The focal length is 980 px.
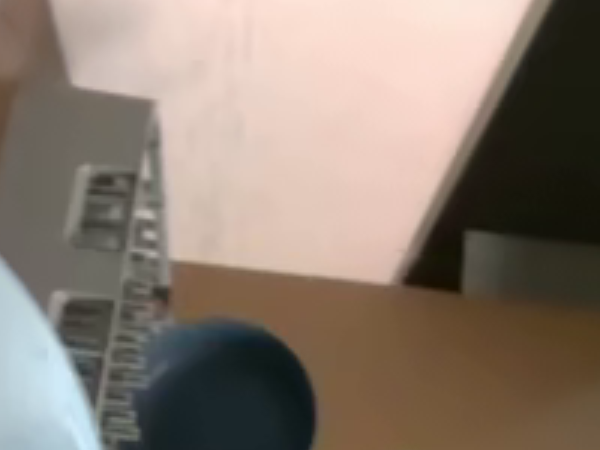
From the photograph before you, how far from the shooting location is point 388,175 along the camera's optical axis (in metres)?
1.00

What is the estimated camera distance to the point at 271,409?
0.95 m

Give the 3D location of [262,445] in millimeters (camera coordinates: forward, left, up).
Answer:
(937, 38, -213)

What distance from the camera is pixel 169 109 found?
90.3 cm

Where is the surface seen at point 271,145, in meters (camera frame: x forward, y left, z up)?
(0.958, 0.032, 0.075)

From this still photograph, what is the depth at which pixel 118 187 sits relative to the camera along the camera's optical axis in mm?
661

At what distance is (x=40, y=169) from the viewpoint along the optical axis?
65.8 cm

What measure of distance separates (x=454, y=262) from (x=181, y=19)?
595 millimetres

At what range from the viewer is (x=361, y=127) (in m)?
0.92

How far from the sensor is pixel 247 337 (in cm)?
96.9

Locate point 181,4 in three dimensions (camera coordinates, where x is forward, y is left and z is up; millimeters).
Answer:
(754, 93, 167)

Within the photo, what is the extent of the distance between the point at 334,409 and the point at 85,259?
630 millimetres

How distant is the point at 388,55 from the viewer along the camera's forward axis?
0.81 m

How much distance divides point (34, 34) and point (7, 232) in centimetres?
17.3

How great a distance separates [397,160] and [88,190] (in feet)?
1.30

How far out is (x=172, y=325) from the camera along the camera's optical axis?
957mm

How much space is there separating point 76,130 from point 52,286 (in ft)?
0.40

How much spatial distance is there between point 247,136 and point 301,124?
55 mm
